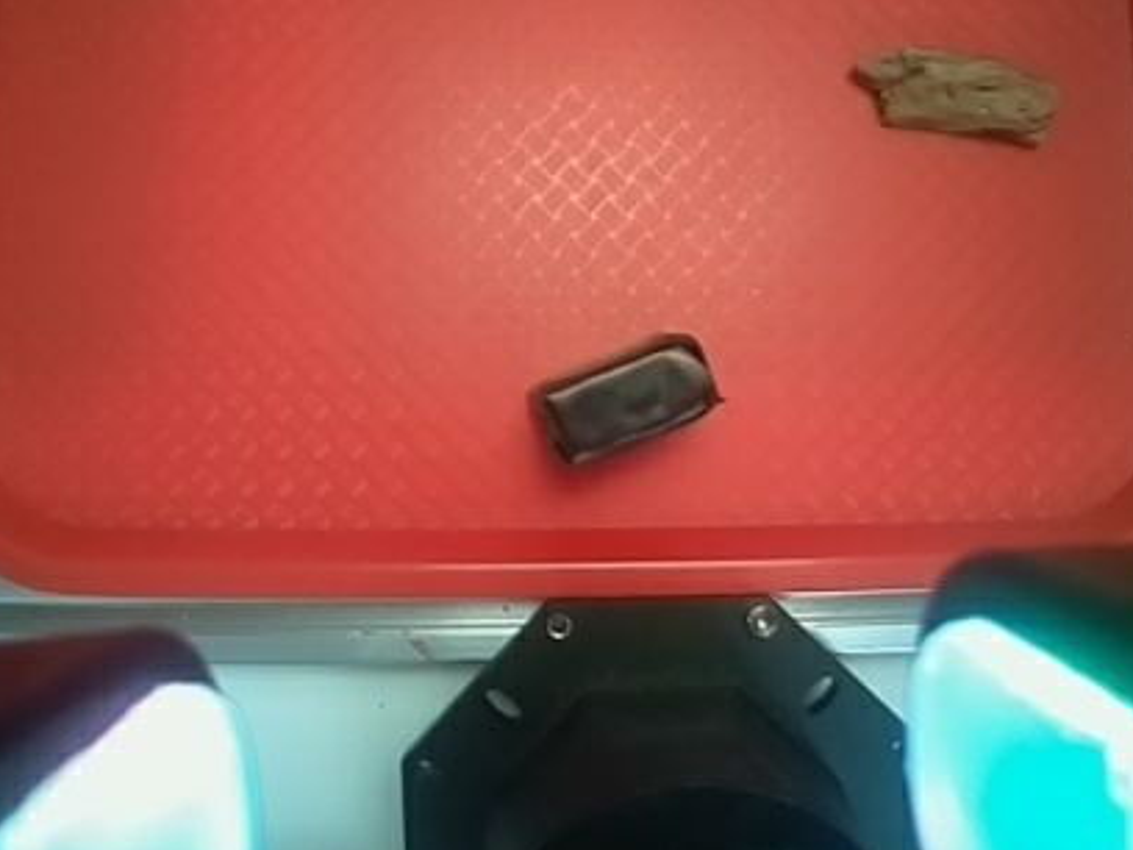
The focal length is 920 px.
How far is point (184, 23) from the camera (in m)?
0.300
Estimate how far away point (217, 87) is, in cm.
29.9
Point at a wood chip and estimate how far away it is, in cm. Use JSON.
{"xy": [959, 98], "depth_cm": 29.2}
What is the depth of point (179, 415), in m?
0.293
